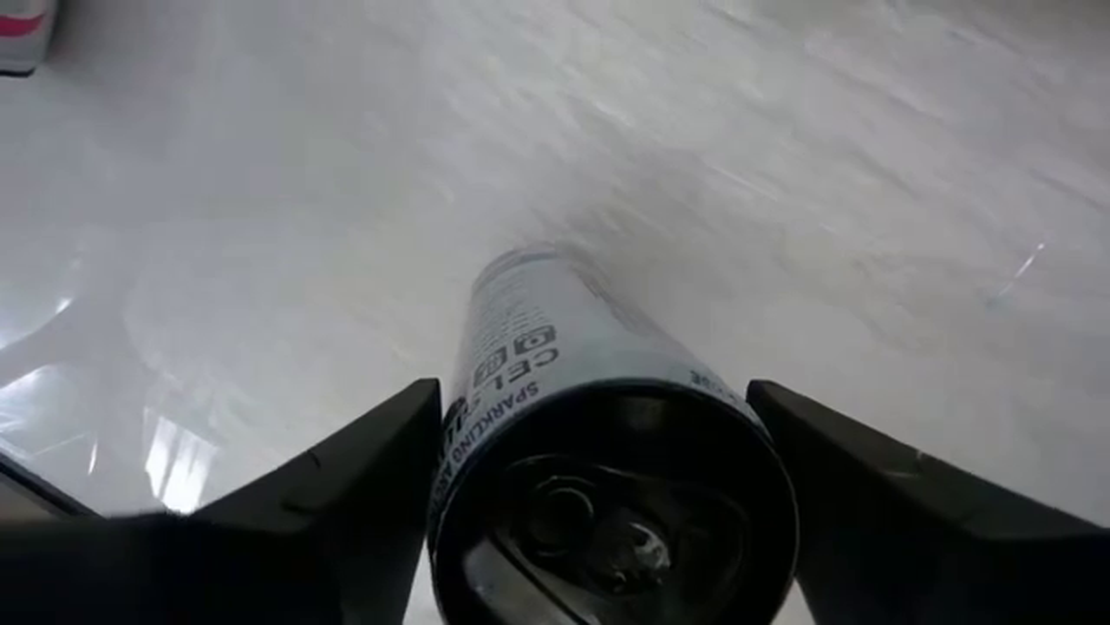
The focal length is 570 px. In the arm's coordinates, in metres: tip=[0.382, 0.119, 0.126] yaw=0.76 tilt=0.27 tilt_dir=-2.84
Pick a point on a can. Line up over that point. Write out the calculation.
Can: at (614, 518)
Where the gripper would land: (605, 407)
Error right in the picture ≈ 0.006 m
Error up in the picture ≈ -0.006 m
Picture right, in the arm's axes = (cos(yaw), sin(yaw)) = (cos(0.76), sin(0.76)) = (0.725, 0.689)
Picture up, in the arm's axes = (-sin(yaw), cos(yaw)) = (-0.689, 0.725)
Move = error right * picture right + error up * picture up = 0.006 * (0.725, 0.689) + (-0.006) * (-0.689, 0.725) = (0.008, 0.000) m
New position = tip + move = (0.382, 0.119) + (0.008, 0.000) = (0.390, 0.119) m
Distance to move = sqrt(0.008^2 + 0.000^2) = 0.008 m
Lined up before moving (within 0.02 m)? 0.008 < 0.02, so yes
